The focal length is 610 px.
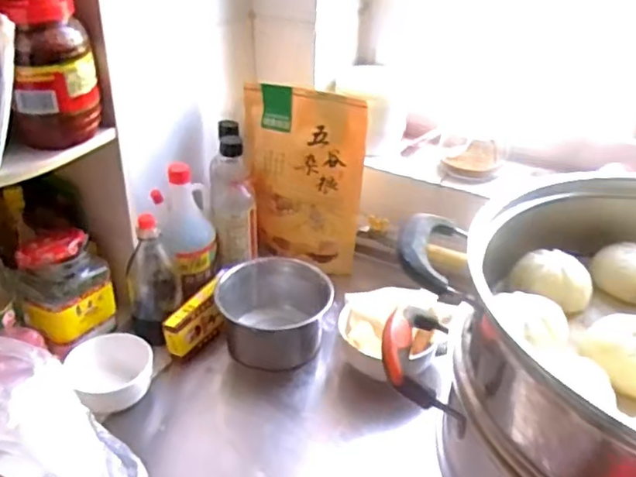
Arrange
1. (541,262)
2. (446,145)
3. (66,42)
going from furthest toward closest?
(446,145) > (66,42) > (541,262)

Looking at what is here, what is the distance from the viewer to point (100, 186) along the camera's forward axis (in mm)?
771

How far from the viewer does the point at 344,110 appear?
2.857 ft

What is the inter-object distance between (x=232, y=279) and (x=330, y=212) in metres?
0.190

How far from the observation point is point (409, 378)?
426 mm

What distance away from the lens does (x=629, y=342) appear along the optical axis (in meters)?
0.413

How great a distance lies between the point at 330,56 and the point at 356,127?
17.3 centimetres

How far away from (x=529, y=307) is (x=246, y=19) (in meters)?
0.711

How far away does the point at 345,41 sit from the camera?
1.015 m

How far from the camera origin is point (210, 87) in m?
0.922

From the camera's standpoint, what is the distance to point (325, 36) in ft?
3.136

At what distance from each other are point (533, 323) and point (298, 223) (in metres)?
0.553

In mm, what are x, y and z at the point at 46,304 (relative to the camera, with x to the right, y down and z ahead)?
(-331, 81, 744)

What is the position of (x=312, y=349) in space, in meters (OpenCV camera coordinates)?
(-0.007, 0.150, 0.823)

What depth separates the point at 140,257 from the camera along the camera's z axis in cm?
81.2

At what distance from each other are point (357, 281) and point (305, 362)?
0.247 m

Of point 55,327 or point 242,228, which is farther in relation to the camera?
point 242,228

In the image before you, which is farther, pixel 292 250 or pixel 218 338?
pixel 292 250

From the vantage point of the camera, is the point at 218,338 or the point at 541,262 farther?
the point at 218,338

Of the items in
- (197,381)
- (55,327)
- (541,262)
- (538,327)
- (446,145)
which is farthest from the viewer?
(446,145)

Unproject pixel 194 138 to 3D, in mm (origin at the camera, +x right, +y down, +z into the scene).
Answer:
(-186, -151, 917)

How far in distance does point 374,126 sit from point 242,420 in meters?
0.505

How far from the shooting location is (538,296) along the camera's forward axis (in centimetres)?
45.8
